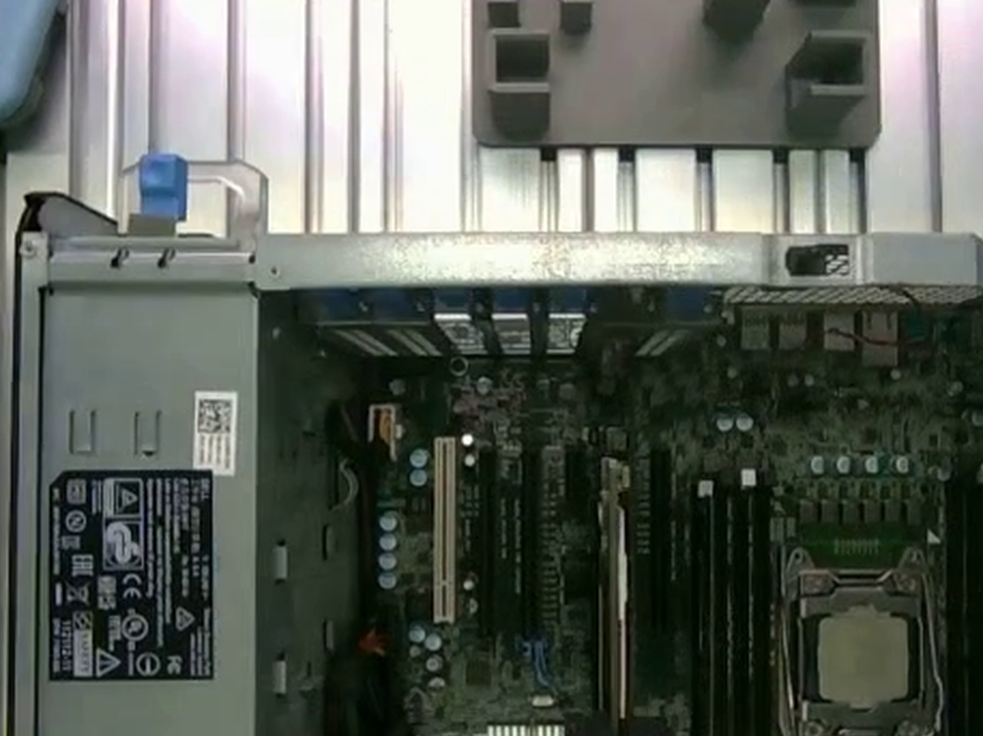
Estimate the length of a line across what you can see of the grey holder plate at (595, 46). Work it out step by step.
Real size: about 20.7 cm
Edge pixels: (473, 24), (876, 24)
Size in the image = 876 - 473 = 403 px
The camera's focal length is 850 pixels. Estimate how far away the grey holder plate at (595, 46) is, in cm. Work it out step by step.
Depth = focal length * real size / size in the image = 850 * 20.7 / 403 = 43.7 cm
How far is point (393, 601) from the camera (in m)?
0.400
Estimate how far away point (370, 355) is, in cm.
38.9
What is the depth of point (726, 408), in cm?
41.1
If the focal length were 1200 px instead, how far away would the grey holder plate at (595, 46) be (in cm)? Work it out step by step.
Depth = focal length * real size / size in the image = 1200 * 20.7 / 403 = 61.6 cm
